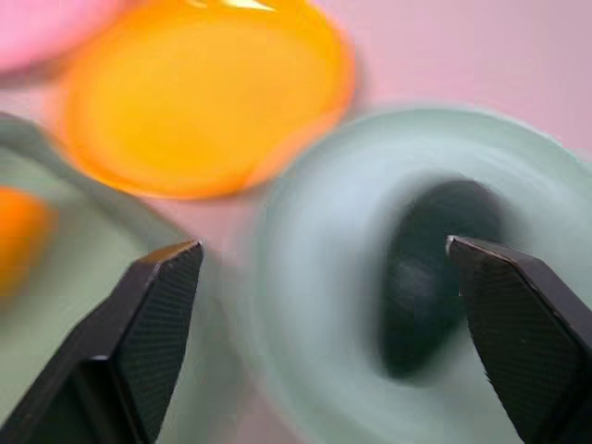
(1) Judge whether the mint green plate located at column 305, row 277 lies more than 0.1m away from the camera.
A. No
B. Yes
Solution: B. Yes
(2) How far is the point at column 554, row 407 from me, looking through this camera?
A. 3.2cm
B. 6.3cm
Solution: B. 6.3cm
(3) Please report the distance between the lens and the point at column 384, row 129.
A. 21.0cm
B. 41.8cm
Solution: A. 21.0cm
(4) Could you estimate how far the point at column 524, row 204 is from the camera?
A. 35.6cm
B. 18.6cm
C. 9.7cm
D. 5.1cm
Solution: B. 18.6cm
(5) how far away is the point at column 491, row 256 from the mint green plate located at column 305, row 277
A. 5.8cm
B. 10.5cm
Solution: B. 10.5cm
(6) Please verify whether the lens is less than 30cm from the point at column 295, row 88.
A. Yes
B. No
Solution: A. Yes
